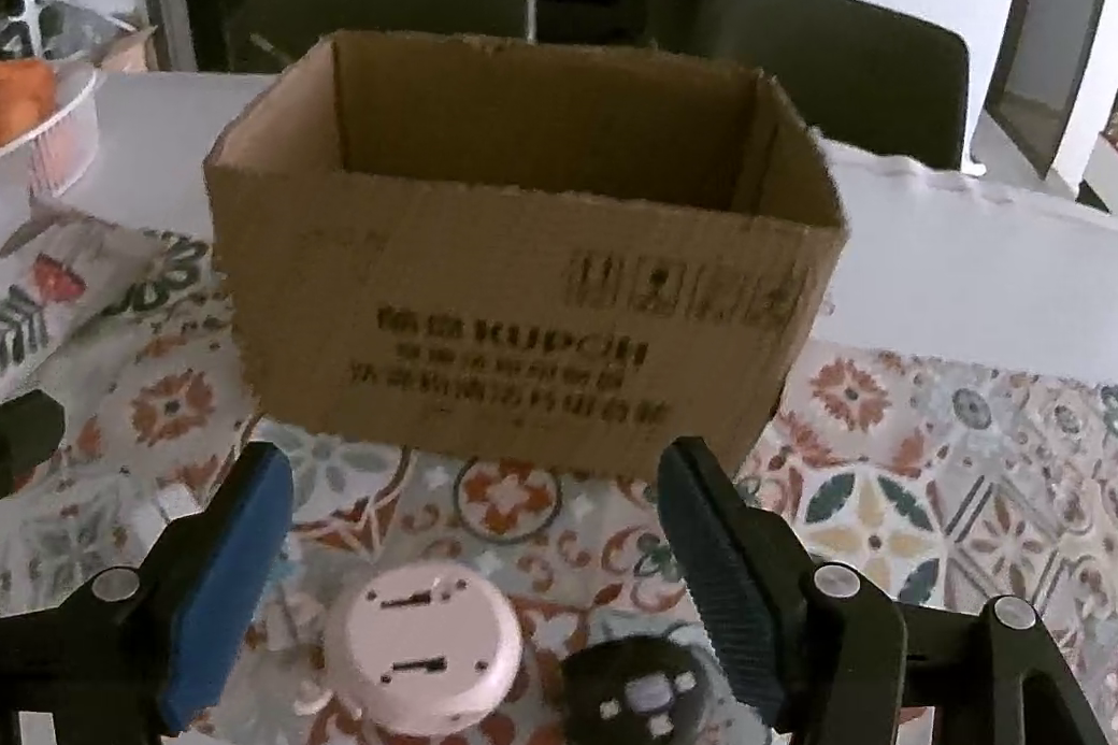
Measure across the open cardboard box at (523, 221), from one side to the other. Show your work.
Actual size ≈ 20.3 cm
Opposite edges: (496, 462), (543, 45)
Size in the image = √((543 - 496)² + (462 - 45)²) = 420 px
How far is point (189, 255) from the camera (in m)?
0.431
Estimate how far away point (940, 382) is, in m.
0.333
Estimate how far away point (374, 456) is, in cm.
30.8
